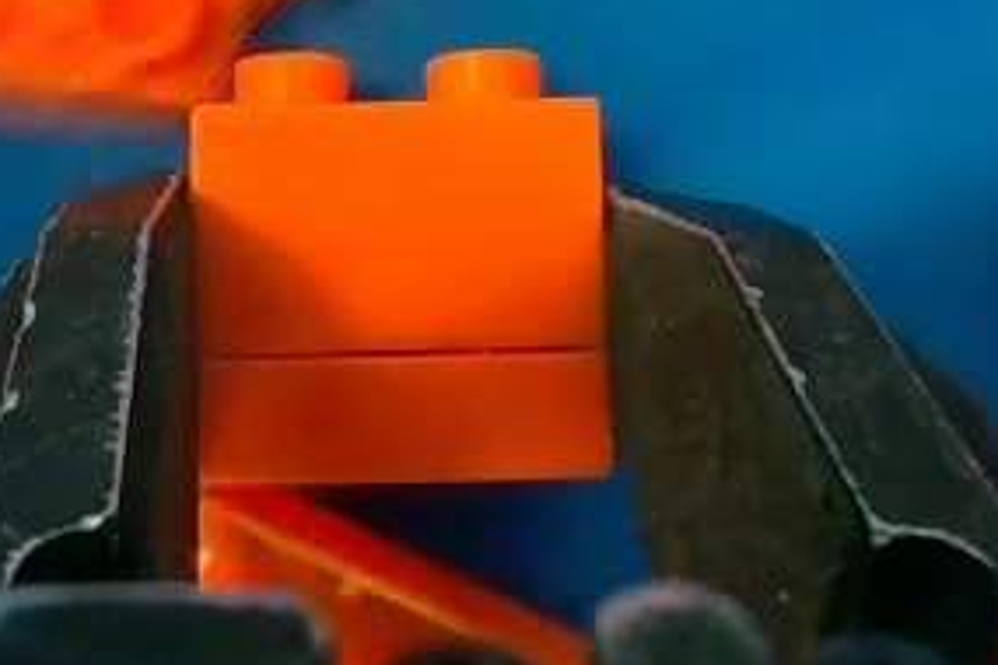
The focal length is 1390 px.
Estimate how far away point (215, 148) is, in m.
0.108
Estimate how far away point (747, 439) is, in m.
0.078
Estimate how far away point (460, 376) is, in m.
0.106
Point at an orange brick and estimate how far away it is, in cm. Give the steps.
Position in the image: (404, 267)
Edge pixels: (396, 104), (401, 482)
Size in pixels = √((401 - 396)² + (482 - 104)²) = 378 px
Physical size ≈ 2.9 cm
Depth = focal length × physical size / size in pixels = 1390 × 2.9 / 378 = 10.7 cm
